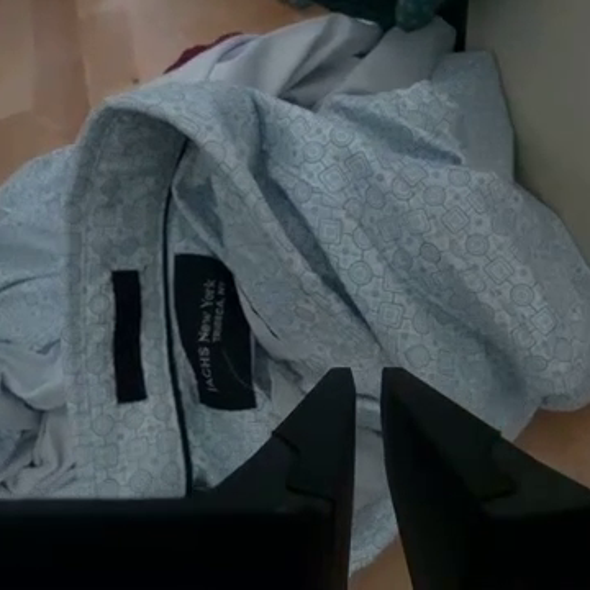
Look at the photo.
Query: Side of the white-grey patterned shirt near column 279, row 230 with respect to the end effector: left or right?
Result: Pretty sure it's left.
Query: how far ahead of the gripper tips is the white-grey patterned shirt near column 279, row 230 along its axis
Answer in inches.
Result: Approximately 2.6 in.
